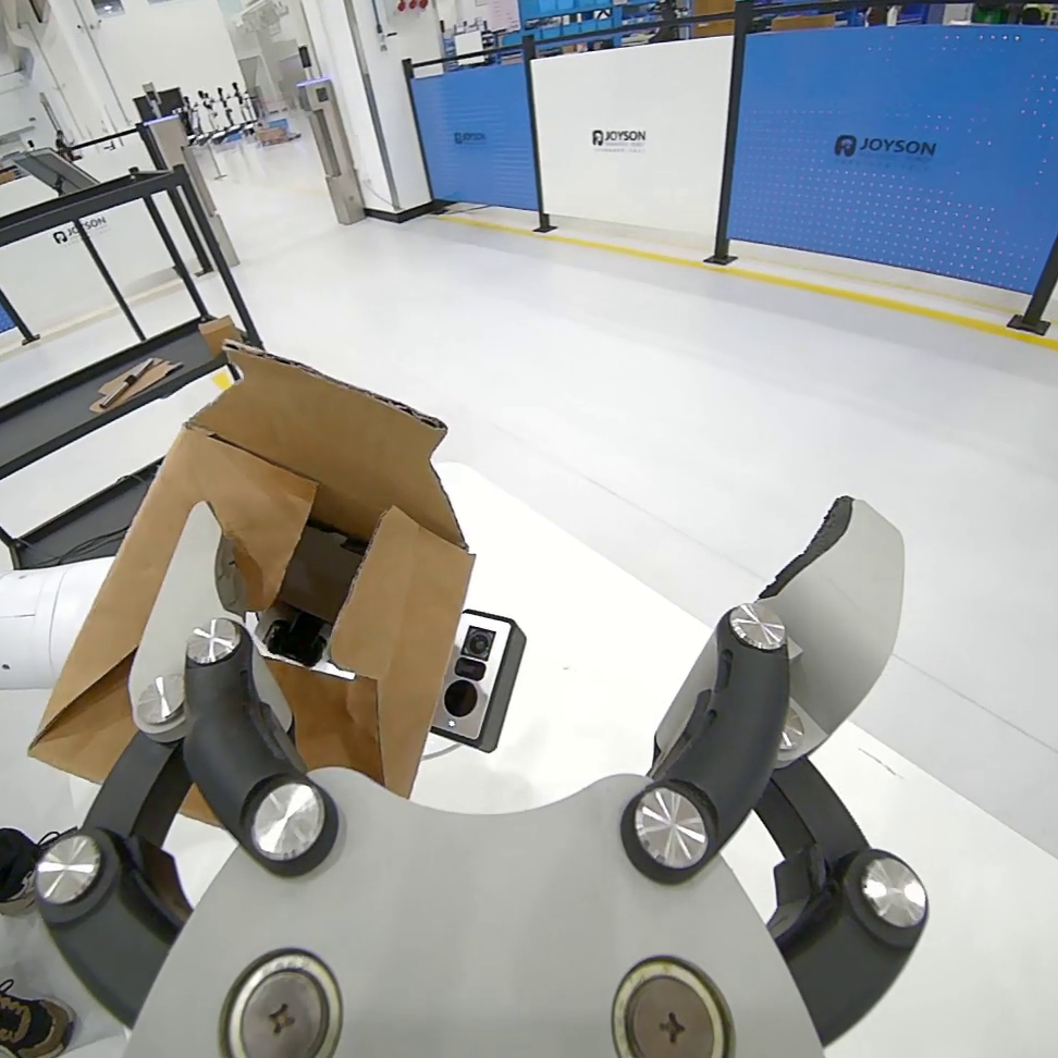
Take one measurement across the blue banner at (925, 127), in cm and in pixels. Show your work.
True size ≈ 88.5 cm
Opposite edges: (910, 268), (936, 25)
Size in pixels = √((936 − 910)² + (268 − 25)²) = 244 px
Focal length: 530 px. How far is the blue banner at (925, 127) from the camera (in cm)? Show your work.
Distance = focal length × true size ÷ size in pixels = 530 × 88.5 ÷ 244 = 192.2 cm
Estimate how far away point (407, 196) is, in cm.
407.7
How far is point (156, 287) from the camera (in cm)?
356.5
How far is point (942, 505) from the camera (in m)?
1.330
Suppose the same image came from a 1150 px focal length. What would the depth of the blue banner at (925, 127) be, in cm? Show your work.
Distance = focal length × true size ÷ size in pixels = 1150 × 88.5 ÷ 244 = 417.1 cm
